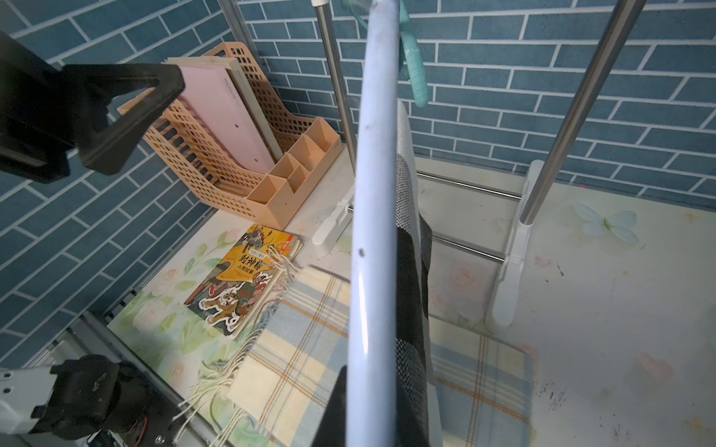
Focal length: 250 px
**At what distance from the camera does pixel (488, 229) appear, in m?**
0.55 m.

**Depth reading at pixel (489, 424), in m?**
0.34 m.

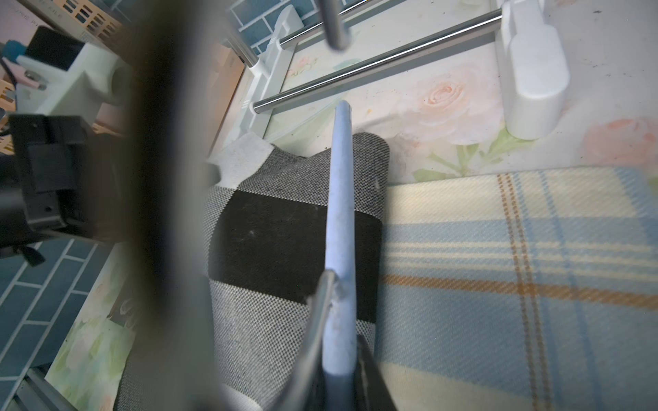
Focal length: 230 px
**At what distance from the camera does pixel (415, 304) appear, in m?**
0.18 m.

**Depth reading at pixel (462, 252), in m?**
0.17 m.

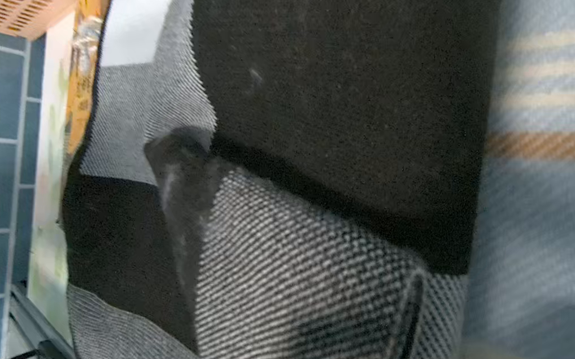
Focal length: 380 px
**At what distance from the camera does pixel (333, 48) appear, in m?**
0.11 m.

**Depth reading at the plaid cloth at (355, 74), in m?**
0.11 m.

